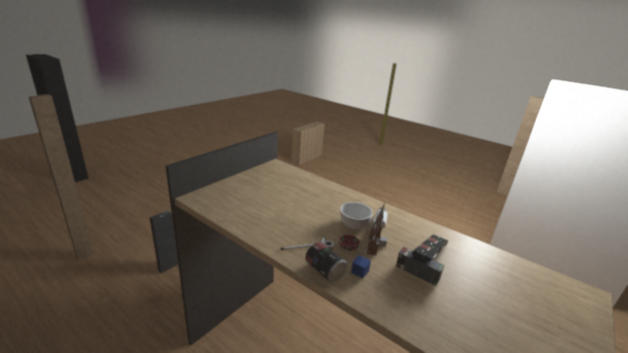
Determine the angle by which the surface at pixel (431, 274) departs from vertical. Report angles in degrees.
1
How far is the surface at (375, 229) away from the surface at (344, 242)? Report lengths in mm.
112
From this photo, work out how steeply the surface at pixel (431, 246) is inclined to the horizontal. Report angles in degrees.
16
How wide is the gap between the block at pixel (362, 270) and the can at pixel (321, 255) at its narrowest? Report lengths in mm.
23
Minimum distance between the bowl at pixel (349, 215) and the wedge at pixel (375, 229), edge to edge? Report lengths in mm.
15
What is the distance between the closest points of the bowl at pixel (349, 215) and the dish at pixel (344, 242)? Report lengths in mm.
49
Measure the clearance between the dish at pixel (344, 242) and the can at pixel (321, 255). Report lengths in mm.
75
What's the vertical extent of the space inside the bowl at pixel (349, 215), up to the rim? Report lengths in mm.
53
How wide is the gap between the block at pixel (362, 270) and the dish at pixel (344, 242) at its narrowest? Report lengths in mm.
59
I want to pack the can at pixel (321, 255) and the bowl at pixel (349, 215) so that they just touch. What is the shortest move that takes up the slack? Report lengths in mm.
177
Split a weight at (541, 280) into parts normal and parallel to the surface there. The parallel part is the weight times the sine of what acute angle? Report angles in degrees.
0
